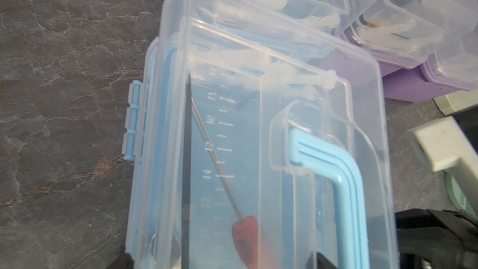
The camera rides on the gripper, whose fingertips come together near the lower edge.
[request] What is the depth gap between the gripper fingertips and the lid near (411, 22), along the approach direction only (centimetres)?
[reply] Approx. 17.1 cm.
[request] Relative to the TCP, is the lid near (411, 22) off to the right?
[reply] Yep.
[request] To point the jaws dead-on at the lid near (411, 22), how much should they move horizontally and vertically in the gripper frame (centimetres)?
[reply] Right by 20.4 cm / up by 11.7 cm.
